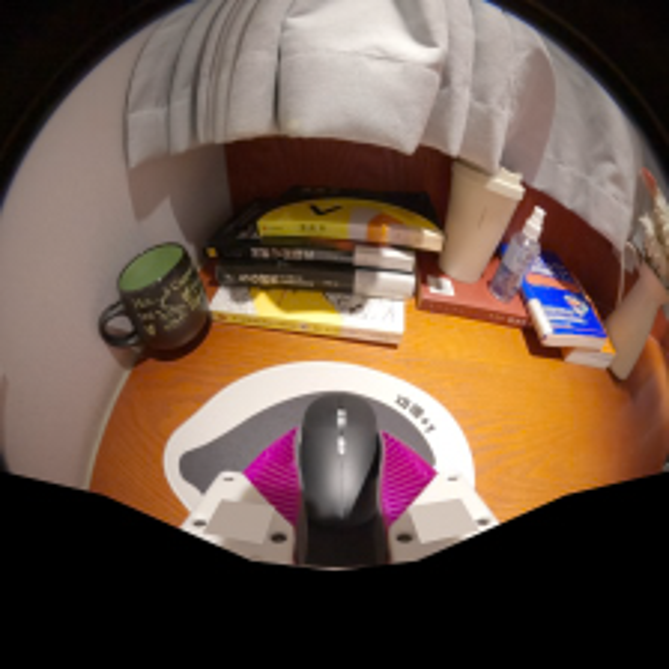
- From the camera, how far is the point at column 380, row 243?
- ~26.1 cm
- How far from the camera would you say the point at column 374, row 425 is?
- ~13.9 cm
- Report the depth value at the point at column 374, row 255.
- ~25.2 cm
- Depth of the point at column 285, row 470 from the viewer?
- ~10.5 cm
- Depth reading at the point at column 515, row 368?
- ~25.1 cm
